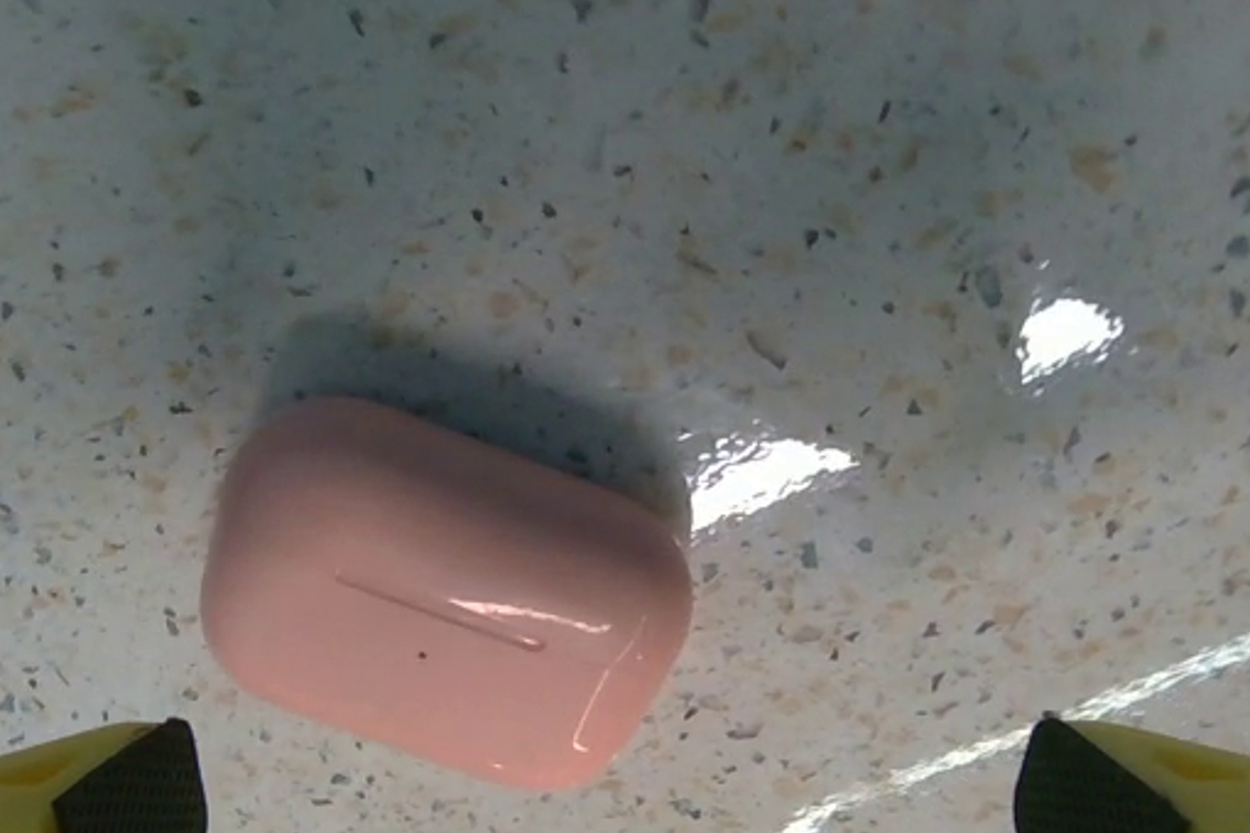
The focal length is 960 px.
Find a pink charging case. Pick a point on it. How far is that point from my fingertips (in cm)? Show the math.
Where the fingertips would meet: pixel (608, 772), depth ≈ 9.3 cm
Pink charging case: pixel (420, 589), depth ≈ 11.3 cm
Ahead = object depth - fingertip depth = 11.3 - 9.3 = 2.0 cm
Right of the fingertips ≈ -2.2 cm
Down from the fingertips ≈ -1.4 cm
Straight-line distance = √(ahead² + right² + down²) = √(2.0² + (-2.2)² + (-1.4)²) = 3.3 cm
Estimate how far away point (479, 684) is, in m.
0.12
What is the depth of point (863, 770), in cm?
14.1
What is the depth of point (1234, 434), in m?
0.12
